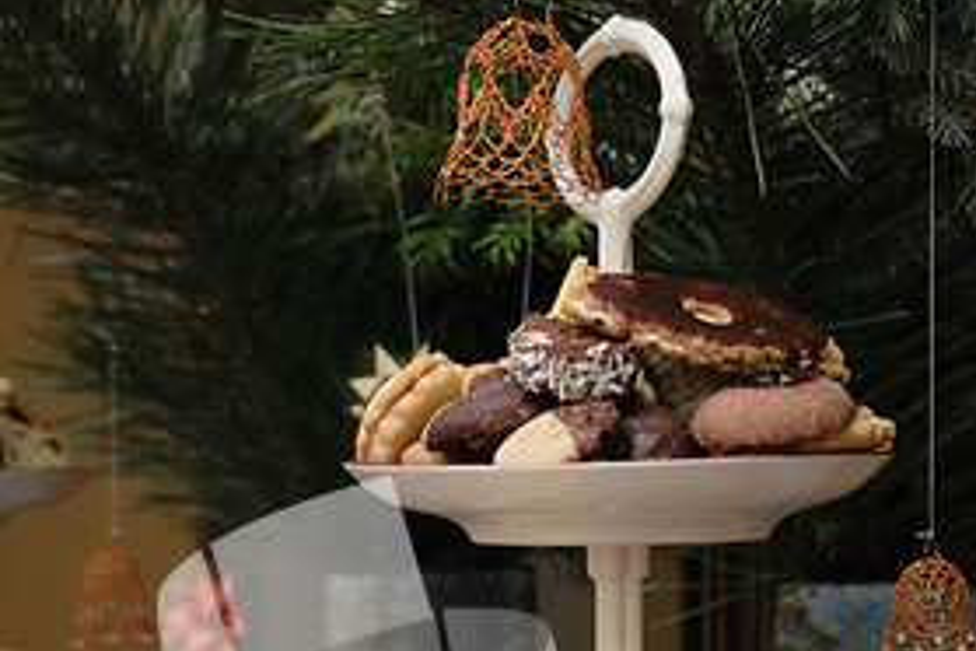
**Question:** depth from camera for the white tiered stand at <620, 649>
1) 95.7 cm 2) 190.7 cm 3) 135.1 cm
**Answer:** 1) 95.7 cm

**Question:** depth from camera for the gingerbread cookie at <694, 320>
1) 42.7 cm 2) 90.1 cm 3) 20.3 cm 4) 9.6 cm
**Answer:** 2) 90.1 cm

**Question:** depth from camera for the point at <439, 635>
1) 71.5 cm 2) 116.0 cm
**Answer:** 2) 116.0 cm

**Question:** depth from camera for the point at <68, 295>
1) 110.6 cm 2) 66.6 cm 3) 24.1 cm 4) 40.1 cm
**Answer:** 1) 110.6 cm

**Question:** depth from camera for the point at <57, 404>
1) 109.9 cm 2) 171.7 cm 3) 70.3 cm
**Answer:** 1) 109.9 cm

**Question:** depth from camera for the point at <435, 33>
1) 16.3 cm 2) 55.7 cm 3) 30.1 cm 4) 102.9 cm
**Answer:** 4) 102.9 cm

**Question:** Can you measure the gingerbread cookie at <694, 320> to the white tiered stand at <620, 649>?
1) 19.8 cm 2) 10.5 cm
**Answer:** 2) 10.5 cm

